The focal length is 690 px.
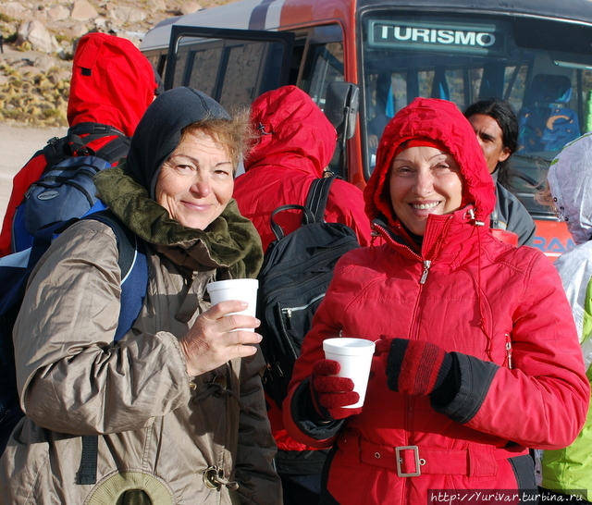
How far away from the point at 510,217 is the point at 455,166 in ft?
5.92

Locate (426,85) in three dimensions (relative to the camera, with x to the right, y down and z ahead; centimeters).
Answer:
(98, -125, 521)

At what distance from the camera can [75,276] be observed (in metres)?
1.79

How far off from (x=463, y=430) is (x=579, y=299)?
744mm

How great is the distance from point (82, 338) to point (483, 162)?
130 centimetres

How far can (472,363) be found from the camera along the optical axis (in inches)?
69.2

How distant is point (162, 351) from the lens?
5.77ft

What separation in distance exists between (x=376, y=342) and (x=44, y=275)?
2.89 feet

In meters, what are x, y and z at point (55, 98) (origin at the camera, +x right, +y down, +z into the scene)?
(-10.87, -6.97, 31.41)

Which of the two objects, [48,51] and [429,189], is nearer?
[429,189]

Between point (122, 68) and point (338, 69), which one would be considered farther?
point (338, 69)

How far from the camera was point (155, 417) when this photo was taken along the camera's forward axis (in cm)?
191

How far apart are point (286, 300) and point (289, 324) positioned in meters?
0.10

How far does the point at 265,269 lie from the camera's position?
9.21ft

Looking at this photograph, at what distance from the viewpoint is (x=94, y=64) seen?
4.04 m

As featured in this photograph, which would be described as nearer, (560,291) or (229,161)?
(560,291)

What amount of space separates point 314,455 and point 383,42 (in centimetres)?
335

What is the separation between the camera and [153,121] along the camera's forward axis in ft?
7.03

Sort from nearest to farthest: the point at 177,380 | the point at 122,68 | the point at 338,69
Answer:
1. the point at 177,380
2. the point at 122,68
3. the point at 338,69

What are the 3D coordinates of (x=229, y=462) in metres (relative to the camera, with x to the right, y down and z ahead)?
(-0.20, 0.64, 2.12)

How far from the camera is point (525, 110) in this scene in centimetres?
526

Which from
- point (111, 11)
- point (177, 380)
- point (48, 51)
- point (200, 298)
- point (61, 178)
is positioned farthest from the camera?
point (111, 11)

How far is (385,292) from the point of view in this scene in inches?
79.8
